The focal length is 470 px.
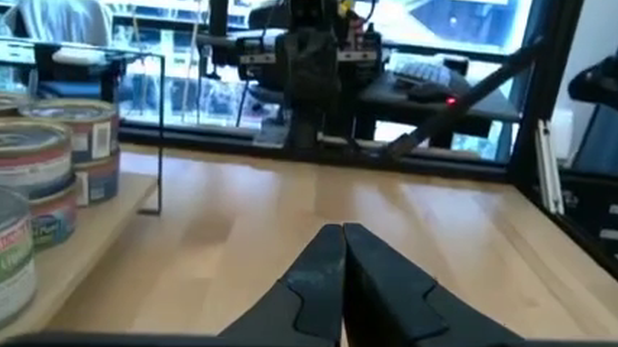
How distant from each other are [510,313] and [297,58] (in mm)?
349

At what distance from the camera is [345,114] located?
2.856ft

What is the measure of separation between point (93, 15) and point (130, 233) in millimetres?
2364

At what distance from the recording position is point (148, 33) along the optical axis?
8.735 ft

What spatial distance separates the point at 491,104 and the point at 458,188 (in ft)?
0.628

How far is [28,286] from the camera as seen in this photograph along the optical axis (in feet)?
0.935

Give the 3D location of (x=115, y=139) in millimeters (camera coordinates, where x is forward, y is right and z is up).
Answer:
(414, -174, 30)

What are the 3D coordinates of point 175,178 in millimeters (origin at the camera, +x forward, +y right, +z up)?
(623, -178, -7)

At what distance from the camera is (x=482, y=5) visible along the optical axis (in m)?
2.695

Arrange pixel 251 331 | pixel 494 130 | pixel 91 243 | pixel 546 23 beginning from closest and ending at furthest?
pixel 251 331 → pixel 91 243 → pixel 546 23 → pixel 494 130

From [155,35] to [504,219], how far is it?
98.46 inches

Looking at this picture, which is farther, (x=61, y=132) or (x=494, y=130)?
(x=494, y=130)

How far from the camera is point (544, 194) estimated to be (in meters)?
0.682

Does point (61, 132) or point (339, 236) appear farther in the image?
point (61, 132)

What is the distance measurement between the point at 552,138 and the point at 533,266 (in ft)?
0.953

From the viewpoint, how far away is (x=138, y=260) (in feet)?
1.424

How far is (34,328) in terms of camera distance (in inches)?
11.03

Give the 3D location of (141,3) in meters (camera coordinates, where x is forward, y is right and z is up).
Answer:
(2.604, -0.954, 0.964)

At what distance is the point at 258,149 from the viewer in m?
0.739

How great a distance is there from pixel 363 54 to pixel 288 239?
10.26 inches

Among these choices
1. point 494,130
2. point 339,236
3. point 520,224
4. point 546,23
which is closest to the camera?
point 339,236

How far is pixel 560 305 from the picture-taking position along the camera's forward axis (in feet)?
1.455

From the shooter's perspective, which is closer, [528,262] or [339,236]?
[339,236]
